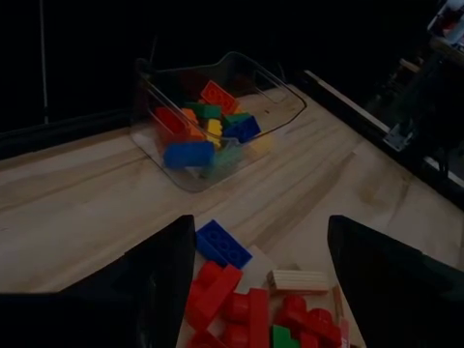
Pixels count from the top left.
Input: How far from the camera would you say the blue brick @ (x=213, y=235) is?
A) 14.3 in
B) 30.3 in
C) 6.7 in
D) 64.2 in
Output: A)
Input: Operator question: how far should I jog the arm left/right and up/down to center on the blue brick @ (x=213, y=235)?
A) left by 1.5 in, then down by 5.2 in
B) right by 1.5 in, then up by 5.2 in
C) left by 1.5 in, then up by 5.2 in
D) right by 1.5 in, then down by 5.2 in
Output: A)
